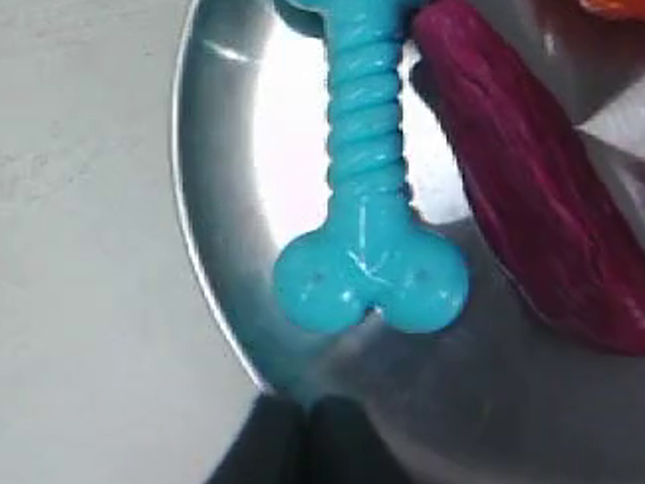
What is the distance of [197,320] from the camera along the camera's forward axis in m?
0.32

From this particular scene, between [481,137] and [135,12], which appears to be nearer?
[481,137]

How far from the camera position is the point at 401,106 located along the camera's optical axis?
319 millimetres

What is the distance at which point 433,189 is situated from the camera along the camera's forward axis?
1.040ft

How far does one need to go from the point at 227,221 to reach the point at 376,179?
52 mm

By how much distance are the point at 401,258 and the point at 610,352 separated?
67 millimetres

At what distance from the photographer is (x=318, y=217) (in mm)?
315

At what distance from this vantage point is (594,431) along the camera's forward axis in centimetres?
30.4

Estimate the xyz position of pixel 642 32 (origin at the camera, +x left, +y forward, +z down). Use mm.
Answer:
(-102, 319, -67)

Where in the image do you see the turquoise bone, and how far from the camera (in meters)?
(368, 121), 0.297 meters

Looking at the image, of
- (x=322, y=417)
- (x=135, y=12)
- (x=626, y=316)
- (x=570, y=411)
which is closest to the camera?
(x=322, y=417)

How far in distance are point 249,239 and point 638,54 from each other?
138 mm

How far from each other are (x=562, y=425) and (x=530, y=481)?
0.064 feet

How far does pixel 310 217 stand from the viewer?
31.5cm

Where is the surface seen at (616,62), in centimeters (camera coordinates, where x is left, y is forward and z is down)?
(-9.4, 31.9, -5.8)

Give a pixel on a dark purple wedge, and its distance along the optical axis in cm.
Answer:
[544, 185], 28.3 cm

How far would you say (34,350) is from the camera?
0.32 metres

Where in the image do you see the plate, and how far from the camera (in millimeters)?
[544,453], 304 millimeters

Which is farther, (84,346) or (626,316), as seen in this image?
(84,346)

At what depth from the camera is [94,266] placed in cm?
32.1
